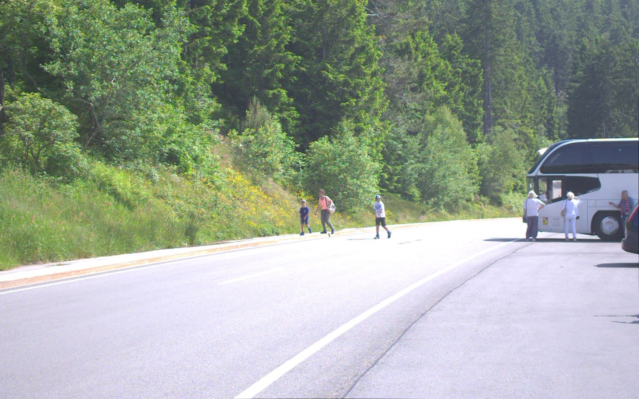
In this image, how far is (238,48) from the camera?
6336 centimetres

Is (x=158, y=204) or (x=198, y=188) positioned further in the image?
(x=198, y=188)

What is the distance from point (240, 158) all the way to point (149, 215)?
55.2ft

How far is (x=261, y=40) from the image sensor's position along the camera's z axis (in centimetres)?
6354

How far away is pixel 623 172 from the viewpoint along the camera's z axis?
37661 millimetres

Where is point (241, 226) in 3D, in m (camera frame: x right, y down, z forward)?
(-2.69, 1.10, 40.26)

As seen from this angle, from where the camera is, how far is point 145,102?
130 ft

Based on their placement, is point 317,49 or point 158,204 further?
point 317,49

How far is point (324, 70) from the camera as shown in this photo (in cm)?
6542

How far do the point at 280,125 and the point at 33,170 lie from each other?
70.4 feet

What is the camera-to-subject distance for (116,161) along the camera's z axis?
122 feet

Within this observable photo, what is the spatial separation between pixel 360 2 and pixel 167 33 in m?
28.6

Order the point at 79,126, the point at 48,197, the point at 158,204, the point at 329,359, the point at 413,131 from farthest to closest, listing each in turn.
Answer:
the point at 413,131
the point at 158,204
the point at 79,126
the point at 48,197
the point at 329,359

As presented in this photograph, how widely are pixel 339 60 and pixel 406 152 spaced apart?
14.3 meters

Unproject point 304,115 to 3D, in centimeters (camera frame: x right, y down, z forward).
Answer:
(-72, -444, 6355)

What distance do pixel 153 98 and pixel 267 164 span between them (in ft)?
52.5

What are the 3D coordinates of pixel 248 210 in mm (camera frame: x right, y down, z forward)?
(-2645, 559, 43577)

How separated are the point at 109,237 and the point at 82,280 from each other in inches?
340

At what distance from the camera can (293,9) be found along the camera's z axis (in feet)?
229

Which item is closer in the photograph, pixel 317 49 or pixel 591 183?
pixel 591 183

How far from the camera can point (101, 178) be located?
34.1m

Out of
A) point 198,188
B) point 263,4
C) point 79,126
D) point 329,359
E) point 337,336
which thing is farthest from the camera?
point 263,4

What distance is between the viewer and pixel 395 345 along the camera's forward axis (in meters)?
11.1
